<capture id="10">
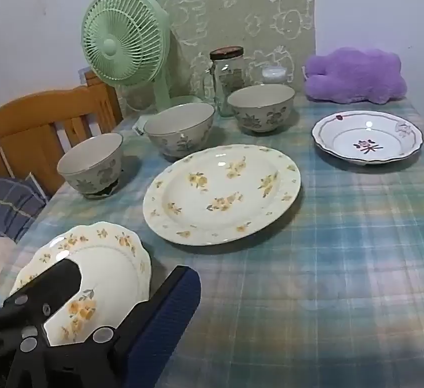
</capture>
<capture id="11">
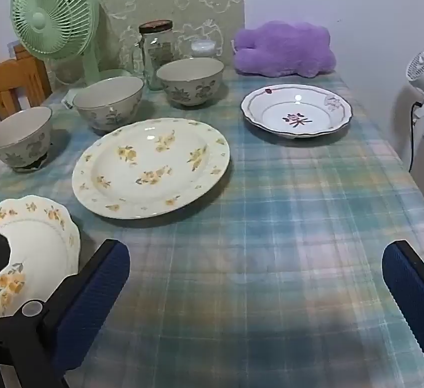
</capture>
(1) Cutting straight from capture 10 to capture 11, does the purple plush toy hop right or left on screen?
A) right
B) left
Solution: B
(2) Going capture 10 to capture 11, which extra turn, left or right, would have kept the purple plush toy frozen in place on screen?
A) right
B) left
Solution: B
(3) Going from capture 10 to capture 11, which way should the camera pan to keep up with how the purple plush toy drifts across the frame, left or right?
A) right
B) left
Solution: B
